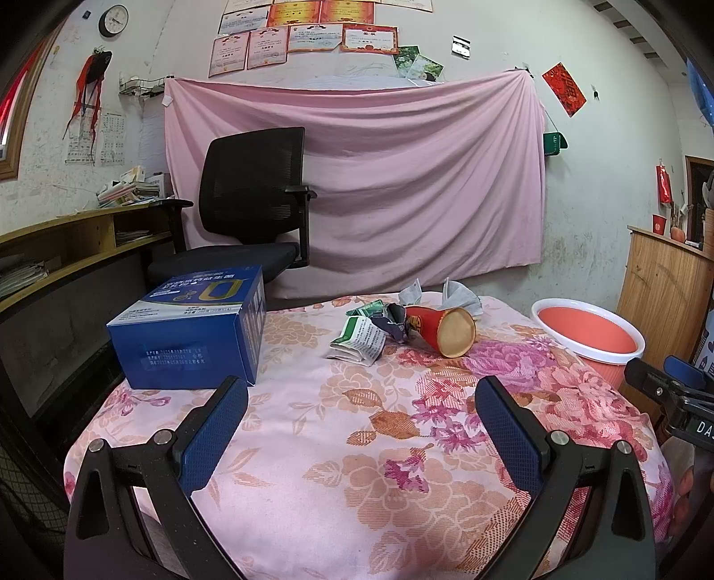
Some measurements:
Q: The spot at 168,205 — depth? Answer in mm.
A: about 785 millimeters
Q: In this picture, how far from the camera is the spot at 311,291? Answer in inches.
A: about 48.0 inches
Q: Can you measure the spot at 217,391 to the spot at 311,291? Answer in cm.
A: about 114.2 centimeters
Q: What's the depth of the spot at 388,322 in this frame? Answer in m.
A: about 0.260 meters
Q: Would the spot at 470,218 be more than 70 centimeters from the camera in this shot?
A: yes
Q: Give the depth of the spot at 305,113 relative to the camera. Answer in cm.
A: about 93.3 centimeters
